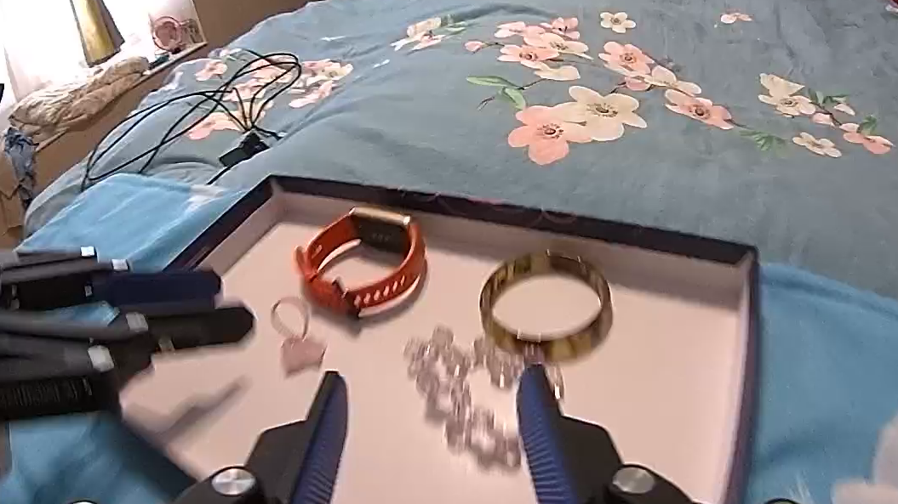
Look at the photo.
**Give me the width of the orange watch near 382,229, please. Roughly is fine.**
7 cm.

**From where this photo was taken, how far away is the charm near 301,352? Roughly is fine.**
25 cm.

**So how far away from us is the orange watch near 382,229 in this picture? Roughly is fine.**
29 cm.

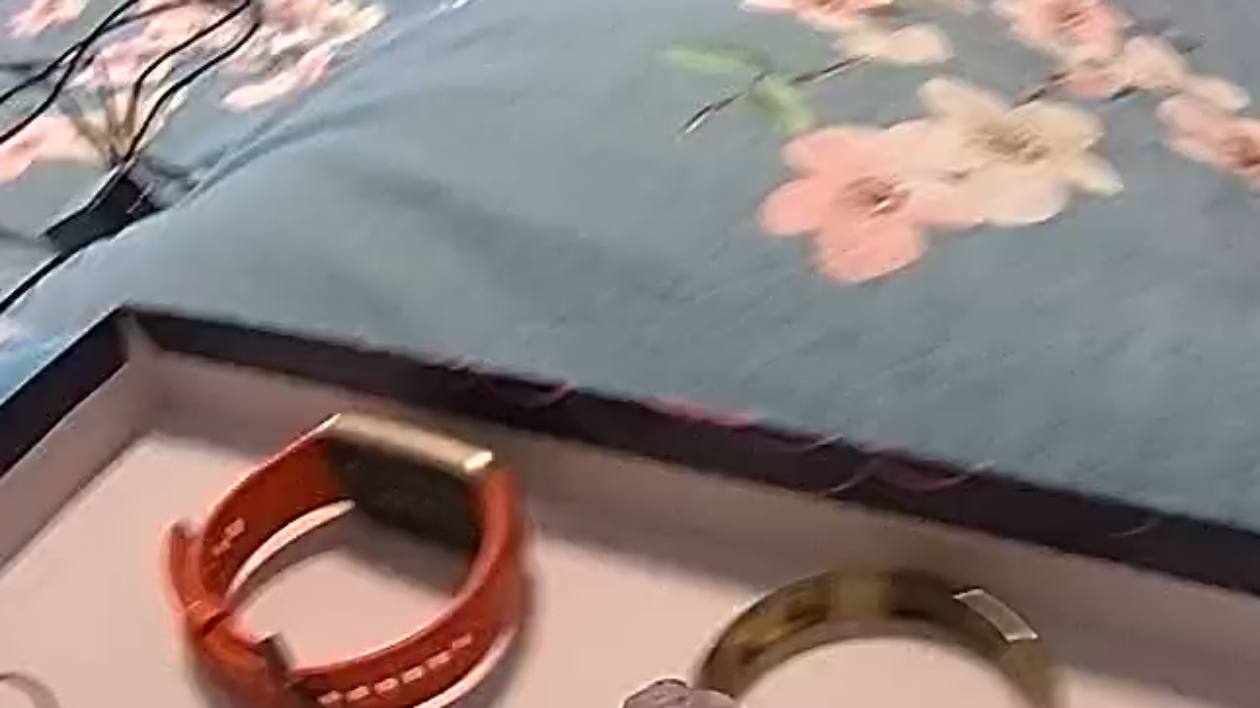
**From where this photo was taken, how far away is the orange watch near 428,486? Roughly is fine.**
23 cm.

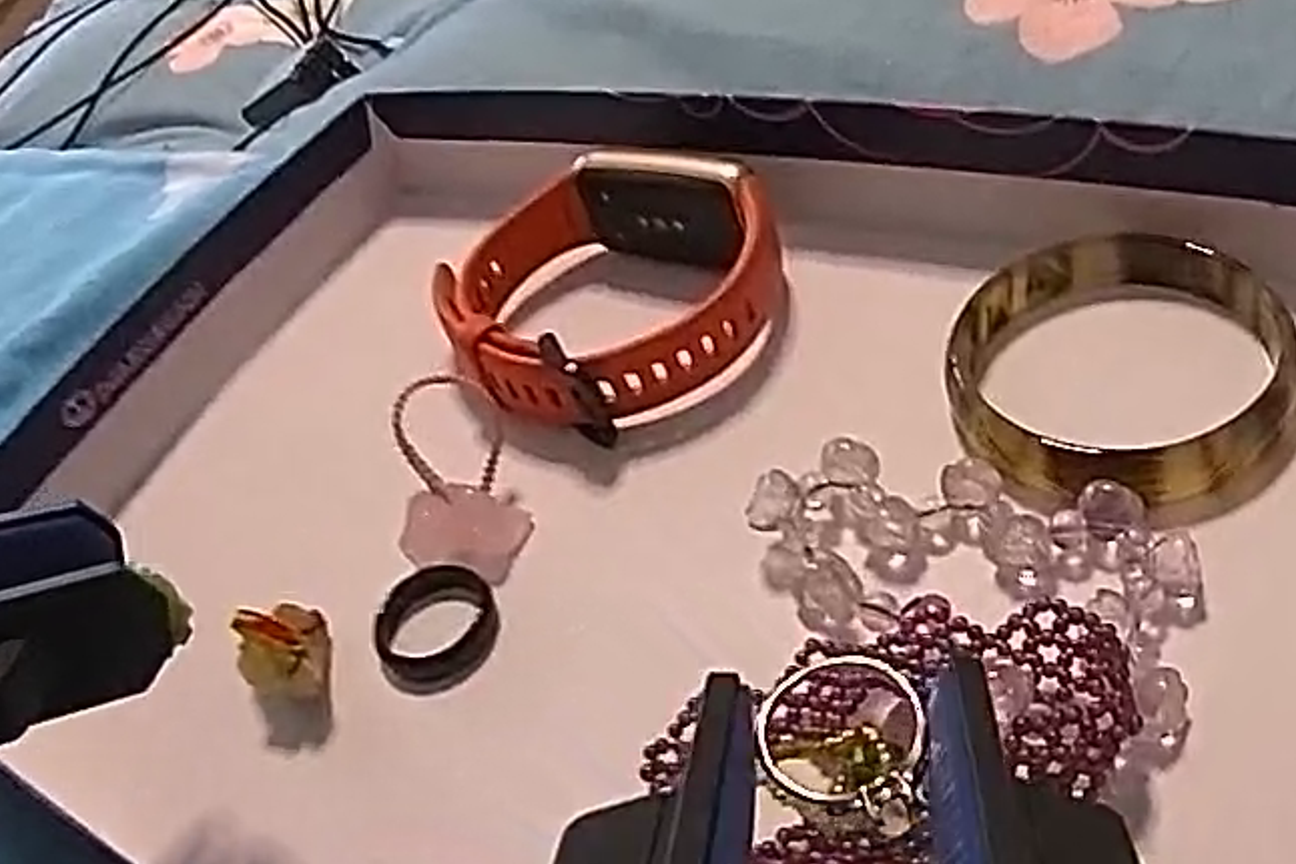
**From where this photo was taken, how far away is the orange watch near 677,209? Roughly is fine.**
25 cm.

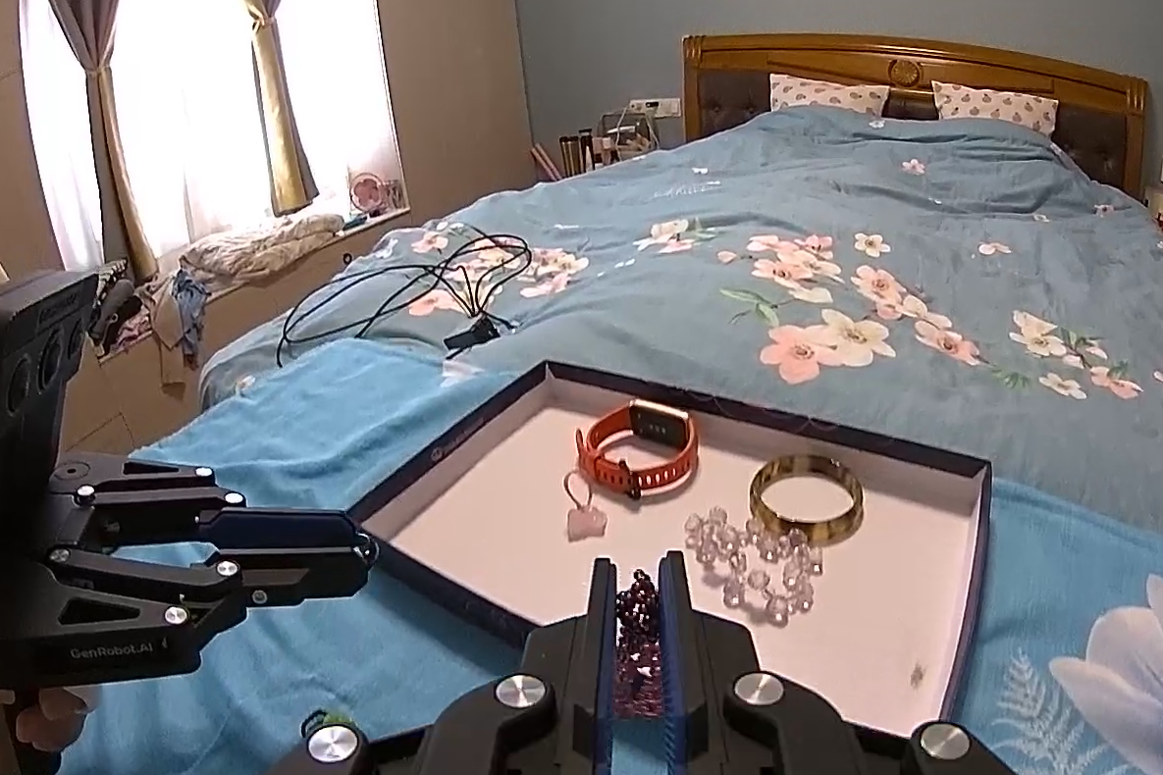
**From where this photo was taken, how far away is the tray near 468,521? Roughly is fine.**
33 cm.

